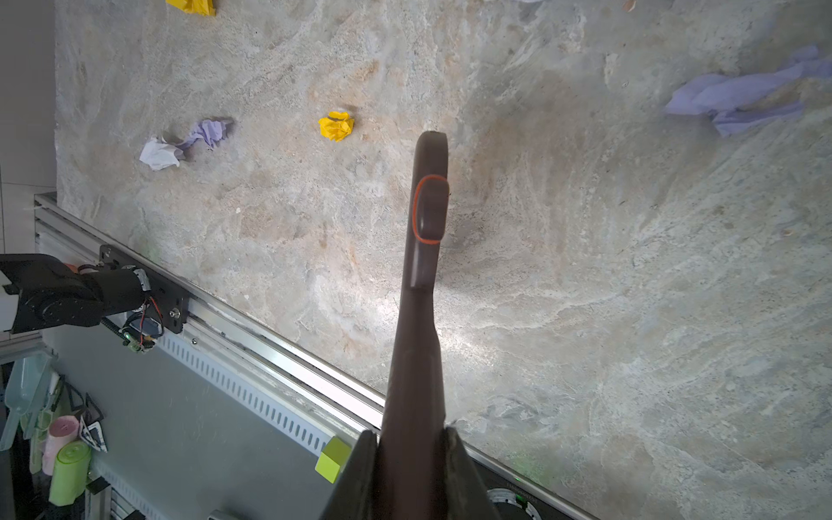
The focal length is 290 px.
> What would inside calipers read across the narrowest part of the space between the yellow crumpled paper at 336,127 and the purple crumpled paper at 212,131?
13.2 cm
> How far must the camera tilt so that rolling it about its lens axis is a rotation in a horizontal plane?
18°
